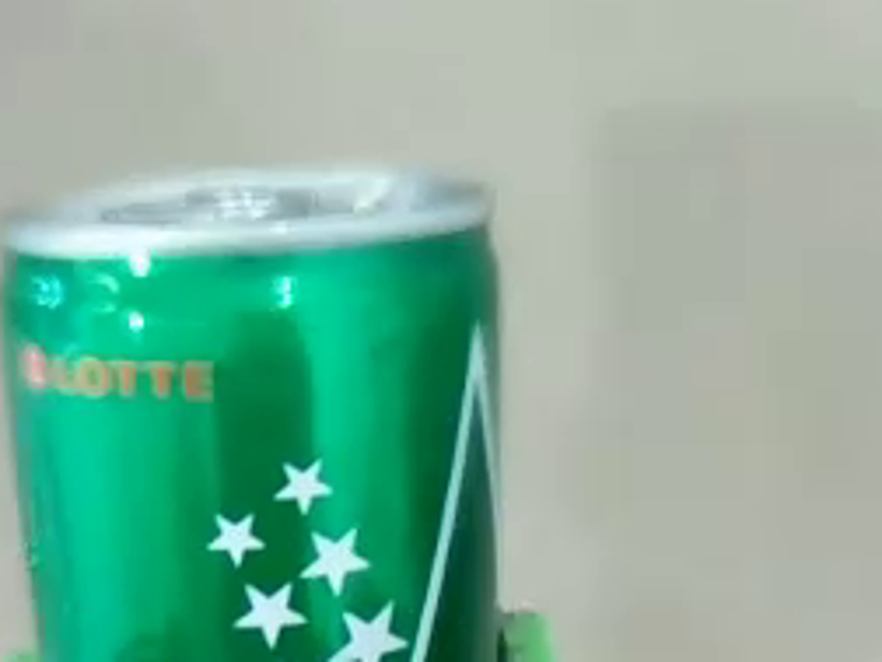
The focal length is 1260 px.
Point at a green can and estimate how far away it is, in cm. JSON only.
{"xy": [246, 359], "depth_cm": 10.7}
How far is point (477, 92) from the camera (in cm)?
23.9
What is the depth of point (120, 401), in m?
0.111
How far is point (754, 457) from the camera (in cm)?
23.0
